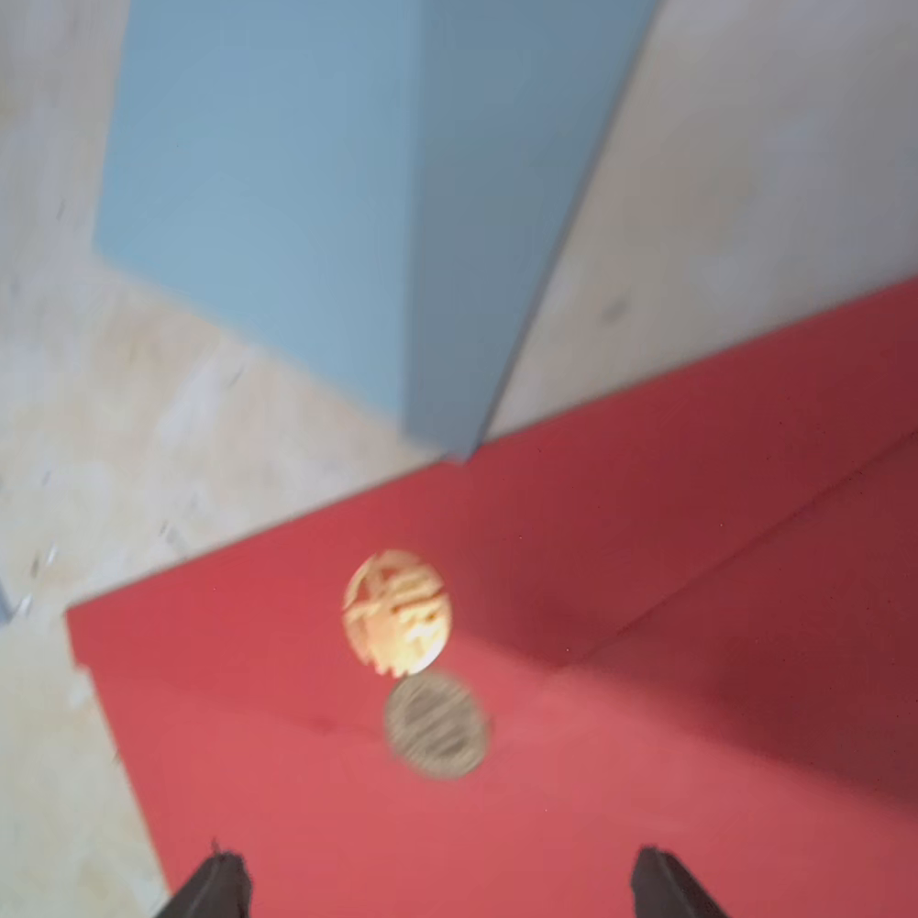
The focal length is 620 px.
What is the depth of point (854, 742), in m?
0.109
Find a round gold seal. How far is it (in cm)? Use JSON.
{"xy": [396, 599], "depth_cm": 13.9}
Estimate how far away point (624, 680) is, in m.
0.123
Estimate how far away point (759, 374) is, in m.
0.103
